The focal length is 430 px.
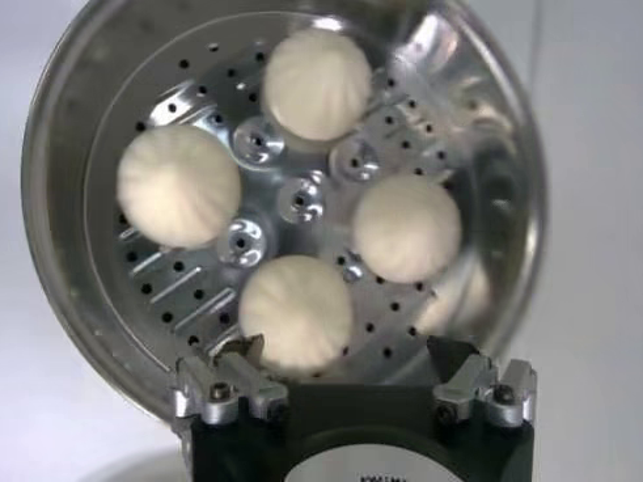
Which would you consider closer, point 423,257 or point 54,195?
point 54,195

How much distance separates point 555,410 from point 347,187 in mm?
385

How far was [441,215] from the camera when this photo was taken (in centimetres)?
27.9

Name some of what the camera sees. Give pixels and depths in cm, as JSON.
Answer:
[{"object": "steamer", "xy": [73, 91], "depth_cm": 23.4}, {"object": "baozi", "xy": [178, 186], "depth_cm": 24.8}]

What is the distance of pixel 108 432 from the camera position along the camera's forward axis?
0.395 meters

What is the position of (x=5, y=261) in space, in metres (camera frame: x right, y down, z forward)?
(-0.291, 0.019, 0.395)

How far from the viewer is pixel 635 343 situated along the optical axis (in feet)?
1.702

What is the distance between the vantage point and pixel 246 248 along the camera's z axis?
294mm

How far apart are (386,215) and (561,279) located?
1.122ft

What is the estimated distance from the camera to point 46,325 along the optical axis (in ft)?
1.297

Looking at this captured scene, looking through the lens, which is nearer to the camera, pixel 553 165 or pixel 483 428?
pixel 483 428

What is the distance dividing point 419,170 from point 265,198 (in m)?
0.119

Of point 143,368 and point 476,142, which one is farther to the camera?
point 476,142

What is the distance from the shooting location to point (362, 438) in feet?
0.447

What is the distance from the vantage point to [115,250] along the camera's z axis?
274 mm

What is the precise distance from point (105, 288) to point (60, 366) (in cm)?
18.9

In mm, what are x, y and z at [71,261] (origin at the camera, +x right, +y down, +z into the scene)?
(-136, 11, 233)

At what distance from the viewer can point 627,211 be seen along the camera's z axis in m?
0.538
